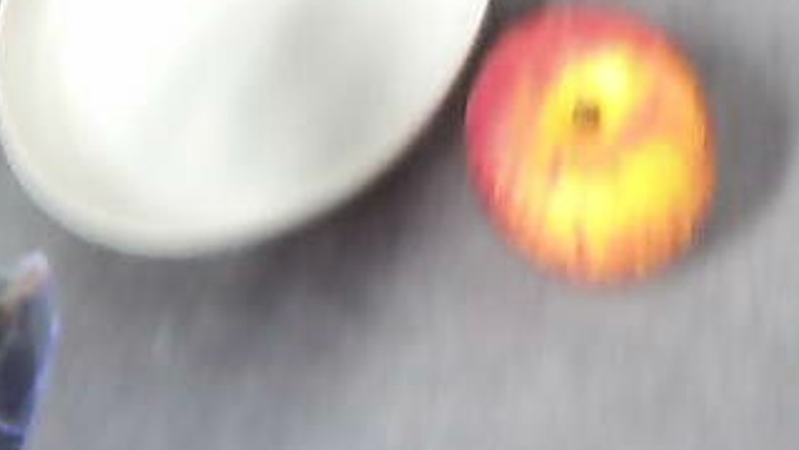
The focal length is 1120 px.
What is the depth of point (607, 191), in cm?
29.0
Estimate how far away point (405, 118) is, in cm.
38.4
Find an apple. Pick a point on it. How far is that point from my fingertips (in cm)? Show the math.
Where the fingertips would meet: at (446, 298), depth ≈ 13.4 cm
Apple: at (590, 141), depth ≈ 29.7 cm
Forward = object depth - fingertip depth = 29.7 - 13.4 = 16.3 cm
Right of the fingertips ≈ 3.8 cm
Down from the fingertips ≈ -1.0 cm
Straight-line distance = sqrt(forward^2 + right^2 + down^2) = sqrt(16.3^2 + 3.8^2 + (-1.0)^2) = 16.8 cm
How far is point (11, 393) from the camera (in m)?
0.117
